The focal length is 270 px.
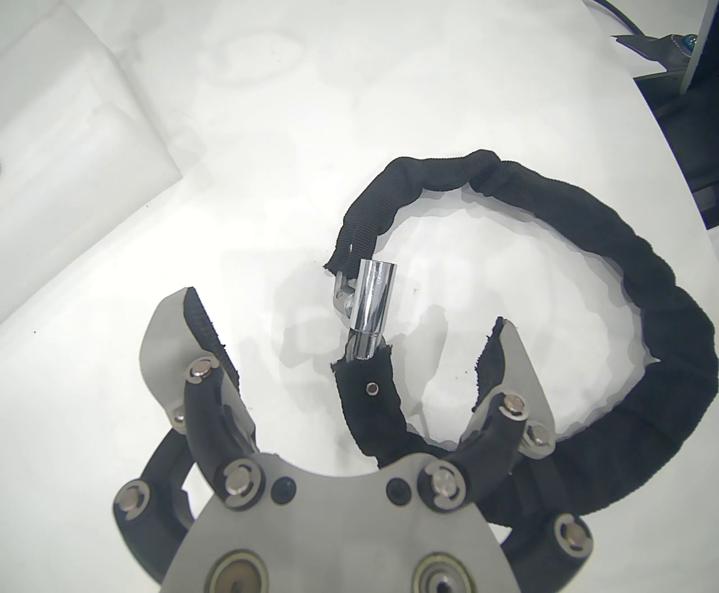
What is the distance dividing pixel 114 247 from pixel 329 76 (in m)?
0.196

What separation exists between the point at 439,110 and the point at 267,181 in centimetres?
12.4

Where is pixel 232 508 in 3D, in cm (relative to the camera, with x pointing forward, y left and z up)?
(5.6, 2.4, -4.5)

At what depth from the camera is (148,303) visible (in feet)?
0.588

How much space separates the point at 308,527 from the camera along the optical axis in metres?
0.054

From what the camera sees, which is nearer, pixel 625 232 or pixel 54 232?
pixel 625 232

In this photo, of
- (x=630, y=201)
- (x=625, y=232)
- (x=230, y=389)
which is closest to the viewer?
(x=230, y=389)

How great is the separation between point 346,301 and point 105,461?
19.8 cm

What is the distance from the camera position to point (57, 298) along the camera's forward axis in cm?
18.6

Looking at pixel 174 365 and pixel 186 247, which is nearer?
pixel 174 365

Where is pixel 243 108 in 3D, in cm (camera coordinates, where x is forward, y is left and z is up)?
(18.8, 7.2, 13.9)

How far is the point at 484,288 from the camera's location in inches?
6.30

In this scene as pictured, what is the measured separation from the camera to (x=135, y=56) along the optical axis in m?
0.204

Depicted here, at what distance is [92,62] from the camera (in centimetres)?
18.7

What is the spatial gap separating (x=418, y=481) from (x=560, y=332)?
146mm

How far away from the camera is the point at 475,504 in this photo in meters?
0.057

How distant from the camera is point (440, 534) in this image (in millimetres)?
52

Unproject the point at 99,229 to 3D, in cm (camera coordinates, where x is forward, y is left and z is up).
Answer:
(18.1, 17.2, 5.1)

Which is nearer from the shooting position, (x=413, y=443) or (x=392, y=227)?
(x=413, y=443)

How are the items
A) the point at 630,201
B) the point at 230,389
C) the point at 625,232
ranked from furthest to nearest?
the point at 630,201 > the point at 625,232 > the point at 230,389

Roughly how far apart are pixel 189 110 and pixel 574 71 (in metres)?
0.277

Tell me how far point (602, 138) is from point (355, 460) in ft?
0.847

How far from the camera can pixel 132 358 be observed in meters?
0.176
